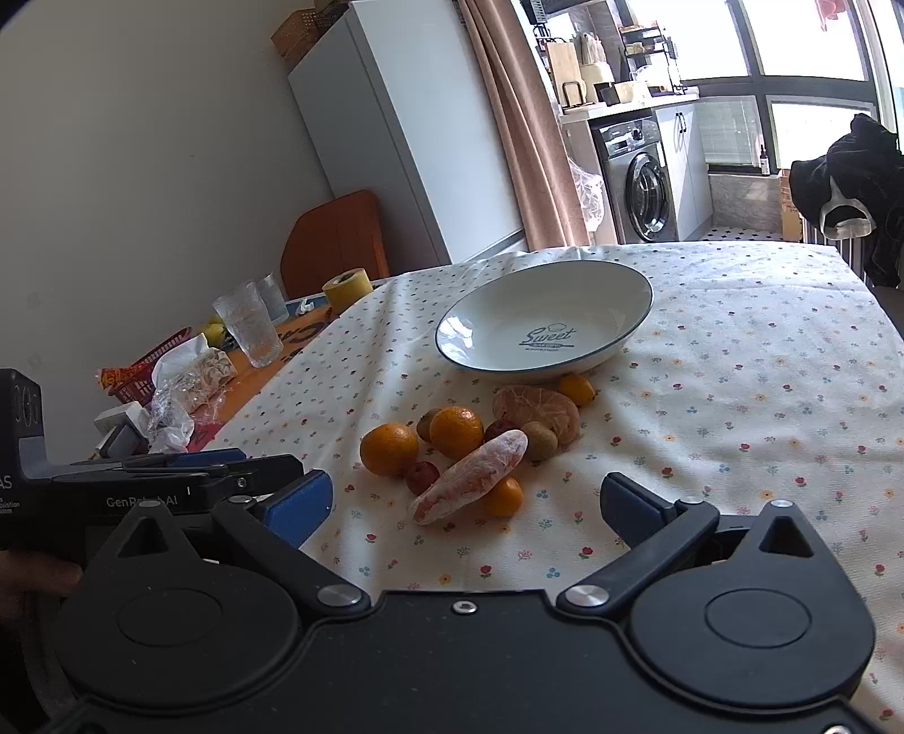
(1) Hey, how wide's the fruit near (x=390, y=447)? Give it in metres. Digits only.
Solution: 0.04
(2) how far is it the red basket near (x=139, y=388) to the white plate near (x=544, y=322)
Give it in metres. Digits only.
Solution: 0.74
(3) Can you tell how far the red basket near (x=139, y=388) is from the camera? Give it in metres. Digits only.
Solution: 0.63
